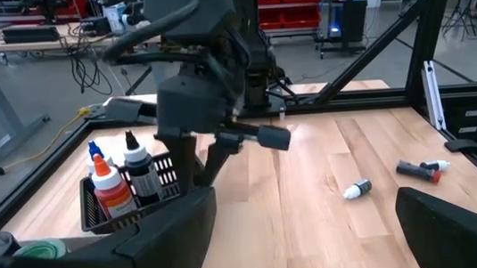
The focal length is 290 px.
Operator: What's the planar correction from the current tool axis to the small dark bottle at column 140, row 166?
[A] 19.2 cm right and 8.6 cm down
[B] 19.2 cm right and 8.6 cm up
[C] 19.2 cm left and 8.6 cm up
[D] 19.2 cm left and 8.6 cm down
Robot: [D]
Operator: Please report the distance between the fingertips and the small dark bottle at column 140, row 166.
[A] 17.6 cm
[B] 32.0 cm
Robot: [B]
